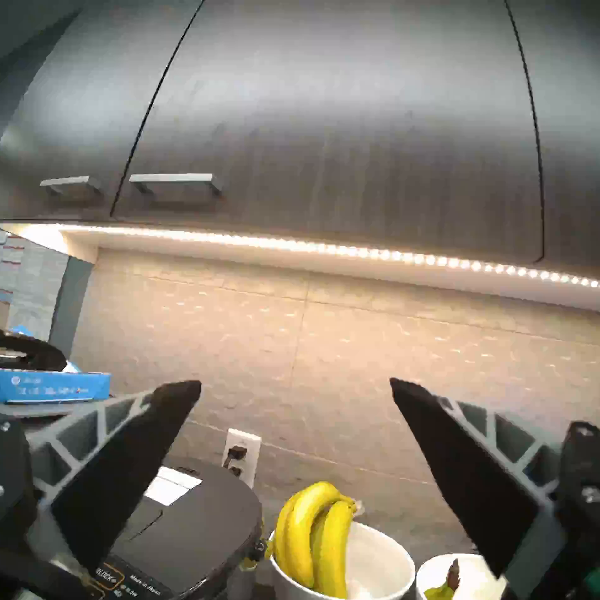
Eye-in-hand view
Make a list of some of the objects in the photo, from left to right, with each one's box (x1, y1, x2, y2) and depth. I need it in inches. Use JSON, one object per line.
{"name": "dark wood cabinet", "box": [113, 0, 542, 262], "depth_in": 11.1}
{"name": "white power outlet", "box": [222, 429, 261, 488], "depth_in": 23.9}
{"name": "yellow banana", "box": [273, 490, 304, 579], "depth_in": 15.0}
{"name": "yellow banana", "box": [286, 482, 355, 588], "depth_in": 18.6}
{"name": "yellow banana", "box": [314, 501, 354, 599], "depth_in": 14.1}

